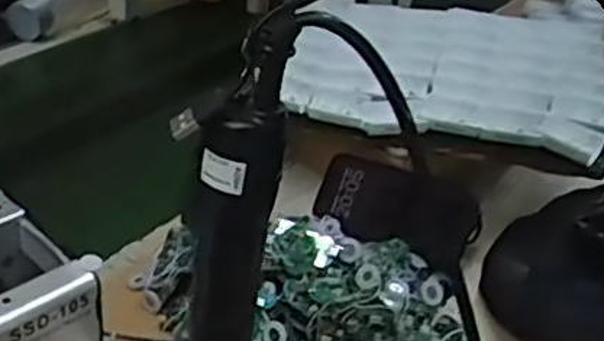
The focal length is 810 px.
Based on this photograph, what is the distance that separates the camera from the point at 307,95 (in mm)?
797

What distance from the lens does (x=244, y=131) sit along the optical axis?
35.3 cm

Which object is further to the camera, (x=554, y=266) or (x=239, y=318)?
(x=554, y=266)

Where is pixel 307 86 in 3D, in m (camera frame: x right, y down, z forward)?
(0.005, -0.082, 0.791)

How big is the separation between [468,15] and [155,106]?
37.9 cm

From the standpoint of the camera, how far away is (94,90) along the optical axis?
3.434ft

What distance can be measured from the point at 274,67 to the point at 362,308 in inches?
11.63

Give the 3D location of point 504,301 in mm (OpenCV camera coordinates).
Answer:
(169, 109, 693)

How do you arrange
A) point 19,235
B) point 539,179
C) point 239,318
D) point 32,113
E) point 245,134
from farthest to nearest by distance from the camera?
point 32,113 → point 539,179 → point 19,235 → point 239,318 → point 245,134

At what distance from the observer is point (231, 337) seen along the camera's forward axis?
43.4 centimetres

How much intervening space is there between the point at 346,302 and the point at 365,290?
18 mm

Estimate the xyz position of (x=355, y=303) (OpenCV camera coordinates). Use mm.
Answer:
(40, 99, 608)

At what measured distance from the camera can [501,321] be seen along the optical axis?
679 mm

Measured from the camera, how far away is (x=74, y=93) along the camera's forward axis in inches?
41.22

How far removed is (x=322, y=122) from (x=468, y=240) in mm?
182

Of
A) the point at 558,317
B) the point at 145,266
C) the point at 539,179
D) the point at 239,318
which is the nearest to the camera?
the point at 239,318

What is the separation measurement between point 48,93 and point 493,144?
59.8 centimetres

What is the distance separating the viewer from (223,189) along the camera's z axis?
0.367m

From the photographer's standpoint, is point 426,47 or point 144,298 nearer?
point 144,298

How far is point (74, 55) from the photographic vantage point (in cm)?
109.8

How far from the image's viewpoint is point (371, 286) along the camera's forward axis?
0.619 meters

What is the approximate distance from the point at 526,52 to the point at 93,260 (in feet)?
1.779
